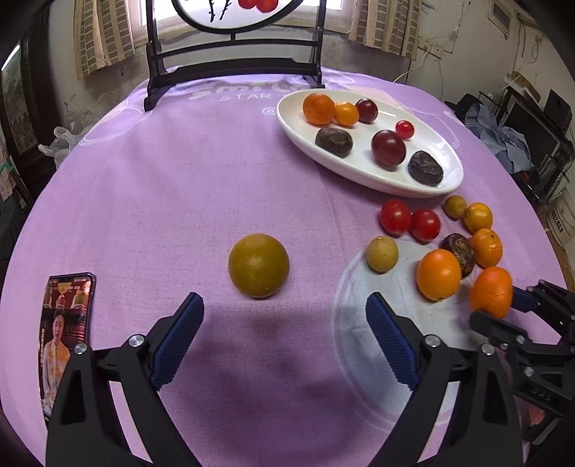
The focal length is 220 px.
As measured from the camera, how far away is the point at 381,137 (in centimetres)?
20.3

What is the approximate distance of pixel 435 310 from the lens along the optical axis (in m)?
0.14

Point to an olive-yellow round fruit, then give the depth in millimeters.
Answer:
(258, 266), 122 millimeters

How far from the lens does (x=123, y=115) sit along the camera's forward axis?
11.52 inches

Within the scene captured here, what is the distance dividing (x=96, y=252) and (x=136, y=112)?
0.33 meters

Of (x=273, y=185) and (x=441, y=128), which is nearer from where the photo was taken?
(x=273, y=185)

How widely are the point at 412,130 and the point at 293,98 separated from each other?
18.1 cm

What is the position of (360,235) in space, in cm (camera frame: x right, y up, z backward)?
(6.3, 0.1, -17.4)

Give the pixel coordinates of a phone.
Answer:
[65, 334]

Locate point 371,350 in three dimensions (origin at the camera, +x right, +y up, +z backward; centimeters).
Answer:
(5.7, -7.4, -12.3)

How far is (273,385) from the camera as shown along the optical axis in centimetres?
10.9

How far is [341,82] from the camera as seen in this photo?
1.335 ft

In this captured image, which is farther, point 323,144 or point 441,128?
point 441,128

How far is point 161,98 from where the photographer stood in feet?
1.15

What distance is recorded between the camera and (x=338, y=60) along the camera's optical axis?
2.622 feet

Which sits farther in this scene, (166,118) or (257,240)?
(166,118)

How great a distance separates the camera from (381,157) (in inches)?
8.27

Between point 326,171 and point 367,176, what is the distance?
56 millimetres

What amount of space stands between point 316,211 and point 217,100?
0.28 metres
